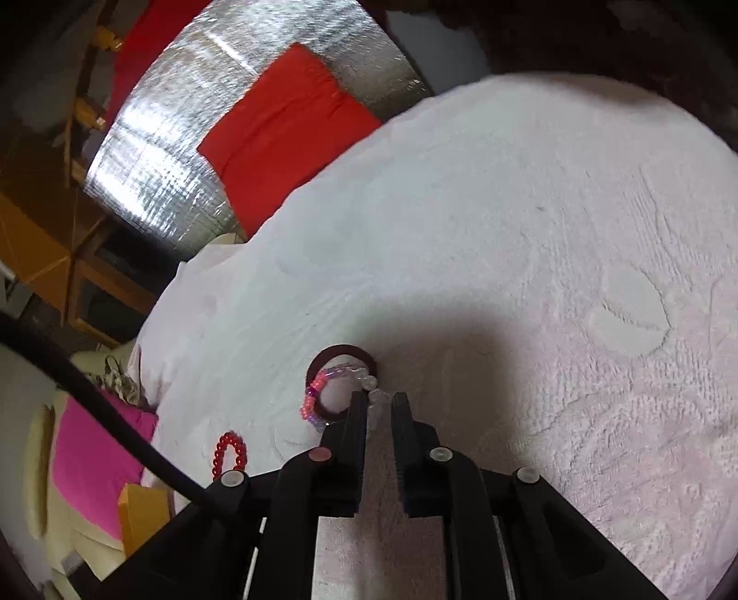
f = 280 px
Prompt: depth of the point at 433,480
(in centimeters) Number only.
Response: 7

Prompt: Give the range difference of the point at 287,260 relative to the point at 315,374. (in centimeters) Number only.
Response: 15

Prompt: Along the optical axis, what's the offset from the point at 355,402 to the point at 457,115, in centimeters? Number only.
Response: 15

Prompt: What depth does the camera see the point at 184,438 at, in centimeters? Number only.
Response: 31

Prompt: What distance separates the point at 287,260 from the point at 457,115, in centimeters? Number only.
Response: 28

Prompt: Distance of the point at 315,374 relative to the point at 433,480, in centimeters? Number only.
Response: 11

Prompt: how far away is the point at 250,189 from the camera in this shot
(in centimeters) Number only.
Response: 56

